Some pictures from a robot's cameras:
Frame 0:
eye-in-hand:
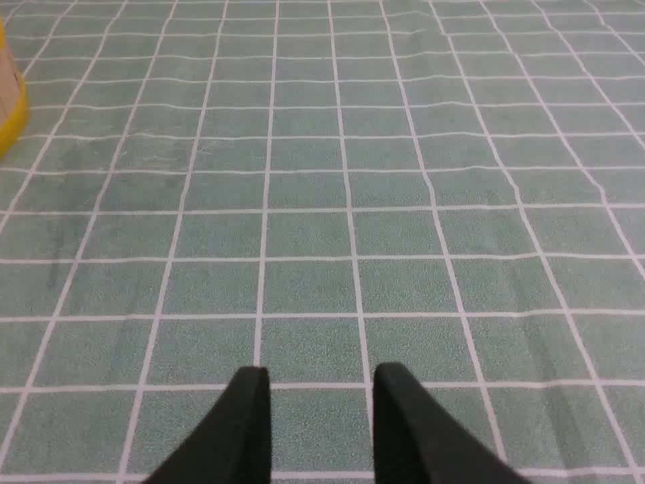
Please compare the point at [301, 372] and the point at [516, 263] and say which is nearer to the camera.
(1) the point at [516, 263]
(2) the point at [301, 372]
(2) the point at [301, 372]
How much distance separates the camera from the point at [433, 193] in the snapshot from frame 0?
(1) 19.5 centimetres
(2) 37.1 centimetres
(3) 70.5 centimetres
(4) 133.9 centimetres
(2) 37.1 centimetres
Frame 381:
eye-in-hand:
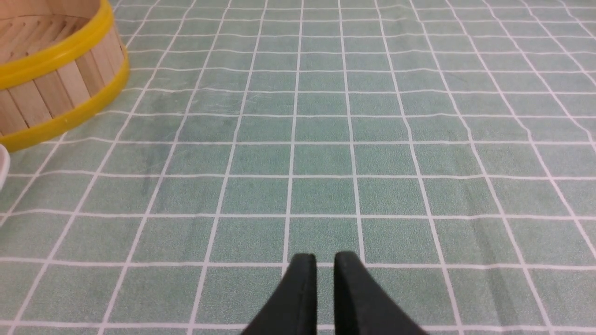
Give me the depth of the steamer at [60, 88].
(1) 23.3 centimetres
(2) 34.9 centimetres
(2) 34.9 centimetres
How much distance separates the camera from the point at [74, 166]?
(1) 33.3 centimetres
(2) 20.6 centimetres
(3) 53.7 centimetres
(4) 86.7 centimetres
(1) 33.3 centimetres
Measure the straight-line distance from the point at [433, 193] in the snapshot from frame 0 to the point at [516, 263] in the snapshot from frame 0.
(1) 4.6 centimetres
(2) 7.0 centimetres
(2) 7.0 centimetres
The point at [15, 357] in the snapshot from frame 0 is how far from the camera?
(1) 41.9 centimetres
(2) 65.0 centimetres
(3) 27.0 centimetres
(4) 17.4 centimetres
(3) 27.0 centimetres
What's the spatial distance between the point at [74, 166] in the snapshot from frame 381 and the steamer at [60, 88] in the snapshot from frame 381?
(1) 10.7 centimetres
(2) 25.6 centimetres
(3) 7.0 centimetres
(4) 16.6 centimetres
(3) 7.0 centimetres
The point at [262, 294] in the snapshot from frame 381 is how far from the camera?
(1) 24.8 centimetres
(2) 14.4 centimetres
(1) 24.8 centimetres
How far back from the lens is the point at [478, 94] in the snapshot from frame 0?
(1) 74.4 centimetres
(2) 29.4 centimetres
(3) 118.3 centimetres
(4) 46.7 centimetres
(4) 46.7 centimetres
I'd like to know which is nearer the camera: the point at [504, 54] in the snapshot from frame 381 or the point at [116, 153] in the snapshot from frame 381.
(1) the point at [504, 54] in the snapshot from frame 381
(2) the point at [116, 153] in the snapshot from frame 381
(2) the point at [116, 153] in the snapshot from frame 381
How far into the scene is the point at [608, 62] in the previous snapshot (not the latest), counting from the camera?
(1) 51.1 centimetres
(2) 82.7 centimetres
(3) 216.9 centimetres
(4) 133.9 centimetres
(1) 51.1 centimetres
